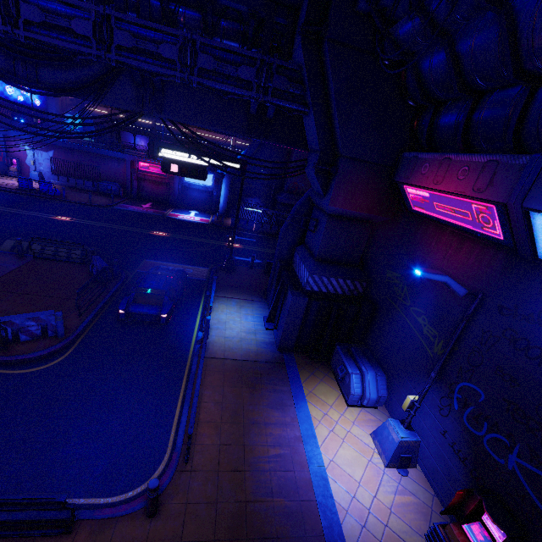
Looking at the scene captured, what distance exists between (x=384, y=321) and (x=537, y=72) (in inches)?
329

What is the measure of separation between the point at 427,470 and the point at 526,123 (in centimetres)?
947

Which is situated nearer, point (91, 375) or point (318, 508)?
point (318, 508)

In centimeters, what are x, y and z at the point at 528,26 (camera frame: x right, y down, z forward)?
(476, -453, 502)

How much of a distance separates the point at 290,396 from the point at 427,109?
10.9 metres

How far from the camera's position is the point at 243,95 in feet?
31.4

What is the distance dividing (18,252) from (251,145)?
23003 millimetres

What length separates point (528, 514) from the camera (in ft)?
18.3

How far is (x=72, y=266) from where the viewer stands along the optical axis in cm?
1508

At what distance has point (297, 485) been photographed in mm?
7215

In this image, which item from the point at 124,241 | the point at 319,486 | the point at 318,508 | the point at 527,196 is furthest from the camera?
the point at 124,241

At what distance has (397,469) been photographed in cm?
815

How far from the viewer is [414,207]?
9.90m

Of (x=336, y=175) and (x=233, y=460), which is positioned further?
(x=336, y=175)

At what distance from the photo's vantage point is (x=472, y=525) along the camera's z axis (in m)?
6.14

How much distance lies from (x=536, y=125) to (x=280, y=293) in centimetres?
994

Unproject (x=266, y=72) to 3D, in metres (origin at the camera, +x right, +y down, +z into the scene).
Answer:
(-0.16, -6.78, 9.25)

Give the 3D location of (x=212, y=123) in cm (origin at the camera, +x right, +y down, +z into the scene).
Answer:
(-275, -702, 1287)

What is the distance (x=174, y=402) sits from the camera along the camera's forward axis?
8914 millimetres

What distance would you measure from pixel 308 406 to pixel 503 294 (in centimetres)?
679

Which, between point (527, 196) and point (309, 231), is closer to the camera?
point (527, 196)

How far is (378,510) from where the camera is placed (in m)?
7.07

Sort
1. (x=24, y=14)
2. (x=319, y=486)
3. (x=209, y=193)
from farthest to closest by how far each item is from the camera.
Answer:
(x=209, y=193) > (x=24, y=14) > (x=319, y=486)
